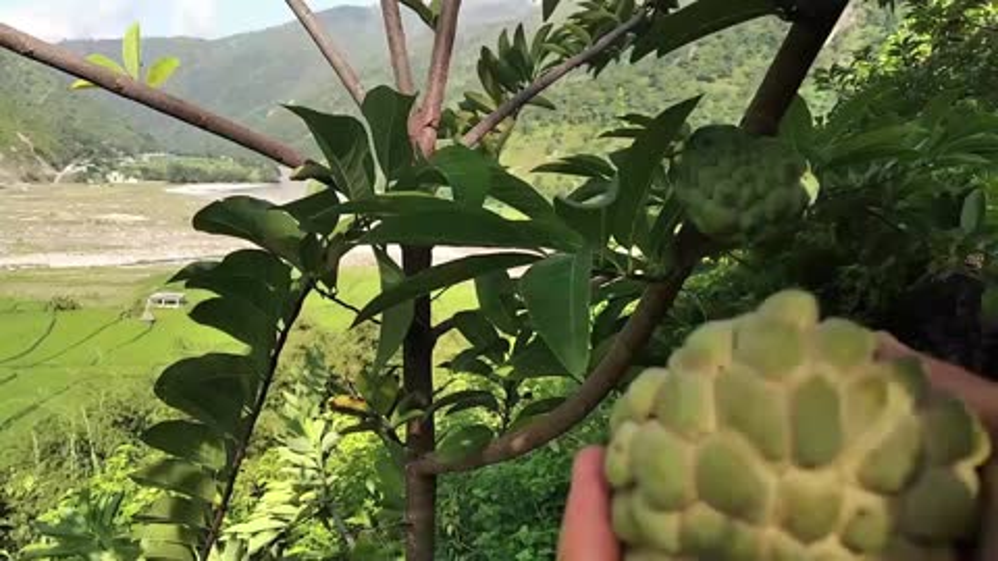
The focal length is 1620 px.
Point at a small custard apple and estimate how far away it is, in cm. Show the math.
Location: (741, 183)
Endpoints: (670, 169), (811, 198)
Apparent span = sqrt((811 - 670)^2 + (198 - 169)^2) = 144 px
Actual span ≈ 7.1 cm
Depth = focal length * actual span / apparent span = 1620 * 7.1 / 144 = 79.9 cm
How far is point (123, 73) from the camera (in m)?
1.153
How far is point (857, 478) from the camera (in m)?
0.673
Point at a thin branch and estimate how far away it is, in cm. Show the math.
Location: (595, 379)
Endpoints: (431, 472), (705, 250)
Apparent span = sqrt((705 - 431)^2 + (472 - 250)^2) = 353 px
Actual span ≈ 19.9 cm
Depth = focal length * actual span / apparent span = 1620 * 19.9 / 353 = 91.3 cm
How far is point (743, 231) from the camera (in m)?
0.787
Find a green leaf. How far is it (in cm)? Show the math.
Location: (473, 231)
Endpoints: (364, 235), (581, 237)
Apparent span = sqrt((581 - 364)^2 + (237 - 235)^2) = 217 px
Actual span ≈ 11.0 cm
Depth = focal length * actual span / apparent span = 1620 * 11.0 / 217 = 82.1 cm
